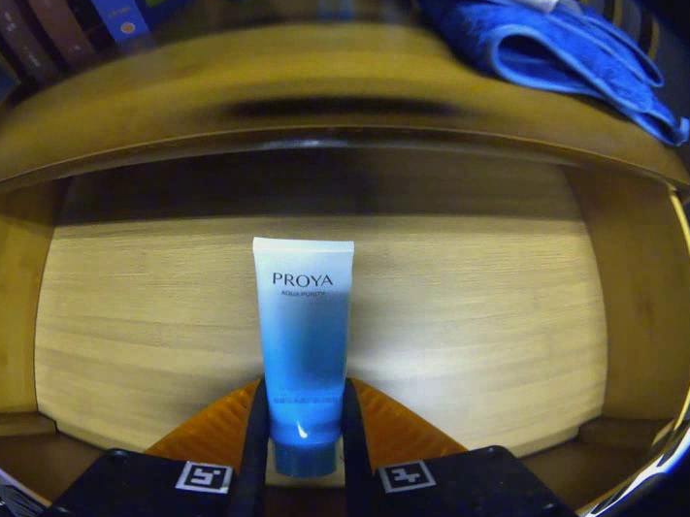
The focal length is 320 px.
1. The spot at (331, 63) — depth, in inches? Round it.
Depth: 4 inches.
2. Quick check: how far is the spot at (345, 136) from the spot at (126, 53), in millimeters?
204 millimeters or so.
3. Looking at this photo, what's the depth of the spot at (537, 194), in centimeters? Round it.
It's 22 centimeters away.
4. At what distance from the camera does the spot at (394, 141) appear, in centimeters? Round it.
I'd estimate 10 centimeters.
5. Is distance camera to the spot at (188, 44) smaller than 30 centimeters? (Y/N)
Y
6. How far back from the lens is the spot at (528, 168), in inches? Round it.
The camera is 9 inches from the spot at (528, 168).
